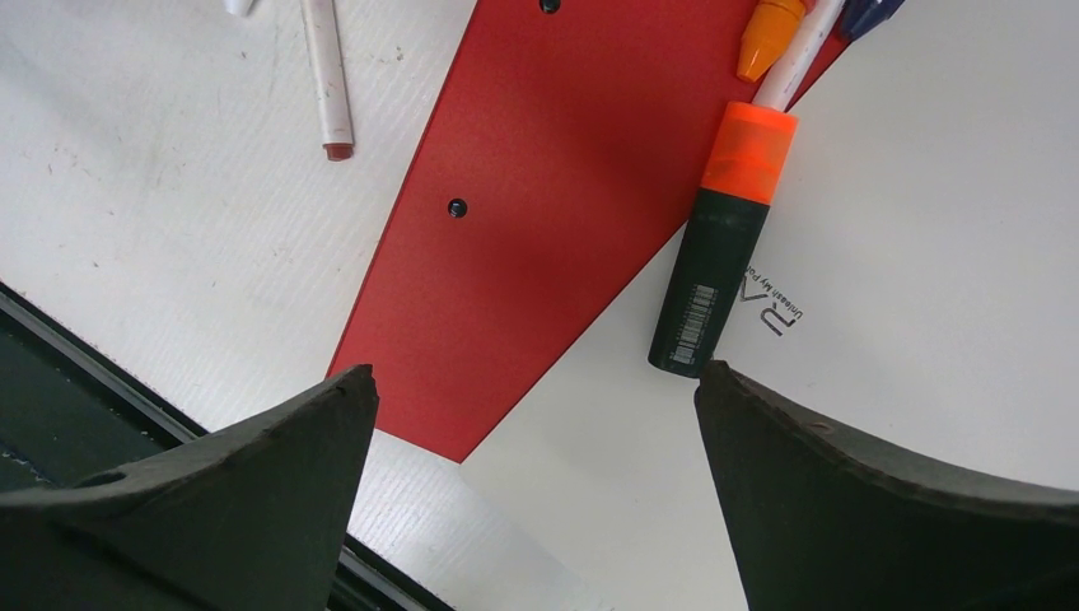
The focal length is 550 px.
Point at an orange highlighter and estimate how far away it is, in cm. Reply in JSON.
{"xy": [719, 255], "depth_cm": 20.7}
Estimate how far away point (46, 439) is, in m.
0.304
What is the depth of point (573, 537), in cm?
26.0
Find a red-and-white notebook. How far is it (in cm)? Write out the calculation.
Position in the image: (547, 191)
Edge pixels: (416, 152), (657, 252)
Size in the image = sqrt((657 - 416)^2 + (252 - 152)^2) = 261 px
Actual size: about 10.6 cm
Distance from the camera = focal length * actual size / size in the image = 550 * 10.6 / 261 = 22.3 cm
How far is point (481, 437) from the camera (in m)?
0.254
